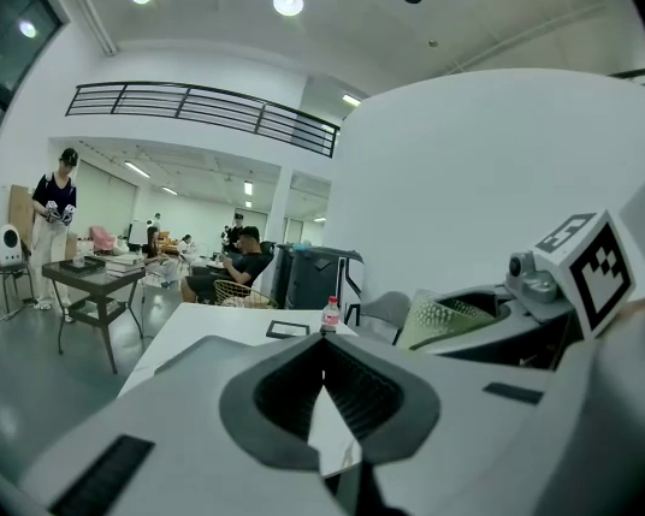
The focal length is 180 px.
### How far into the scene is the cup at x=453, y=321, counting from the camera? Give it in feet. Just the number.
0.4

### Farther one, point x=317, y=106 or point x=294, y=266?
point x=317, y=106

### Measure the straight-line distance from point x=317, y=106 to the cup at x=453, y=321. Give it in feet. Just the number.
16.5

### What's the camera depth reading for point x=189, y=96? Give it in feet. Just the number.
7.1

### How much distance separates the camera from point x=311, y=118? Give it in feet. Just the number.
9.7

